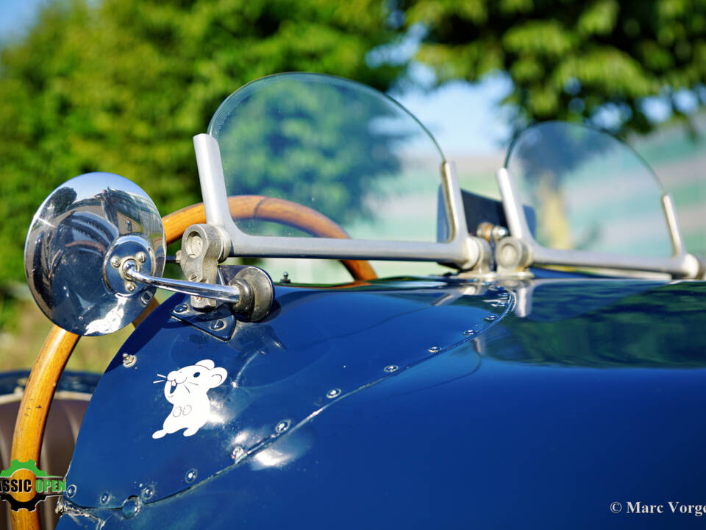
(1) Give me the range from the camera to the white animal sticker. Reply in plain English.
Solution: It's roughly 1.17 metres from the lens.
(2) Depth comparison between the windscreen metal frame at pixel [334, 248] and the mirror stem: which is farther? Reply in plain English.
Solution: The windscreen metal frame is the more distant one.
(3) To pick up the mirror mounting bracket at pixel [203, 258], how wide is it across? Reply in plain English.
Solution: I'd say 0.05 metres.
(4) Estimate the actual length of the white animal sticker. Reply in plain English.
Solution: Somewhere around 0.10 metres.
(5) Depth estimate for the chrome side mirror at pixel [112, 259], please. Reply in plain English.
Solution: The chrome side mirror at pixel [112, 259] sits about 1.18 metres away.
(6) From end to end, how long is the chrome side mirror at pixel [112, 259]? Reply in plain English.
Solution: Estimated 0.26 metres.
